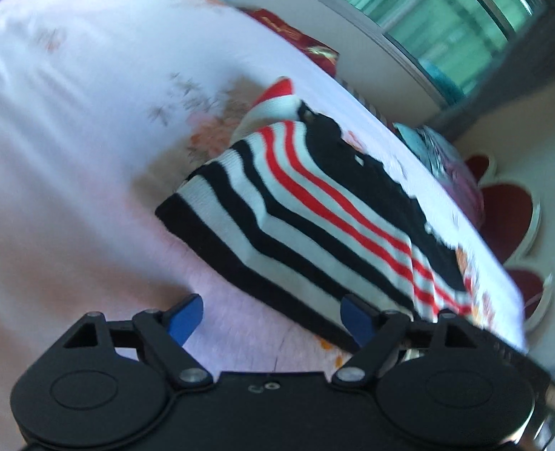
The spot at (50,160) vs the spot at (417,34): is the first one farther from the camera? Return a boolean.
false
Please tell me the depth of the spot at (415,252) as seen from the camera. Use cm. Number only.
29.1
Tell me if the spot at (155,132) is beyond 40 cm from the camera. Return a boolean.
false
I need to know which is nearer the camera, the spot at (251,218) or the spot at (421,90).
spot at (251,218)
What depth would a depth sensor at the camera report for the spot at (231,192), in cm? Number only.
16.3
